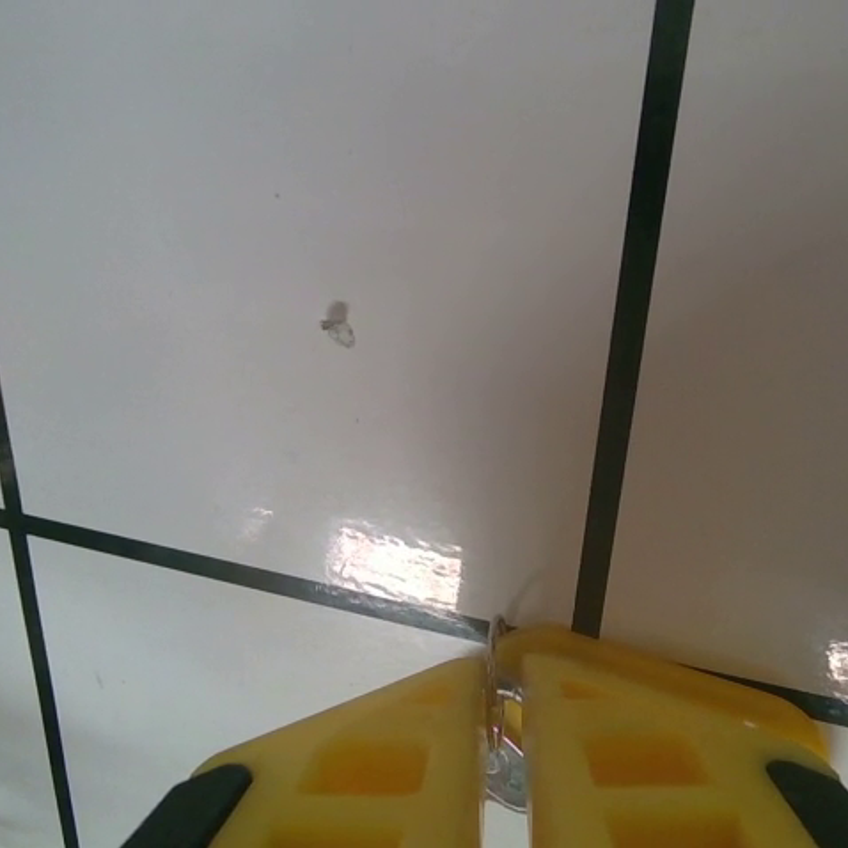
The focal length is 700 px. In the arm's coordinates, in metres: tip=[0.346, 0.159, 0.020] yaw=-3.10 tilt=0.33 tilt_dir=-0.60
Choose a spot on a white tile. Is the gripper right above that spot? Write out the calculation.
White tile: pixel (838, 531)
Where the gripper would land: (520, 653)
Offset right in the image ≈ 0.040 m
Offset up in the image ≈ 0.023 m
Image right, in the arm's axes = (cos(yaw), sin(yaw)) = (cos(-3.10), sin(-3.10)) = (-0.999, -0.042)
Image up, in the arm's axes = (-sin(yaw), cos(yaw)) = (0.042, -0.999)
Move = offset right · image right + offset up · image up = 0.040 · (-0.999, -0.042) + 0.023 · (0.042, -0.999) = (-0.039, -0.025) m
New position = tip + move = (0.346, 0.159) + (-0.039, -0.025) = (0.307, 0.134) m
Length of the move = √((-0.039)² + (-0.025)²) = 0.046 m
Lined up (within 0.02 m)? 0.046 ≥ 0.02, so no
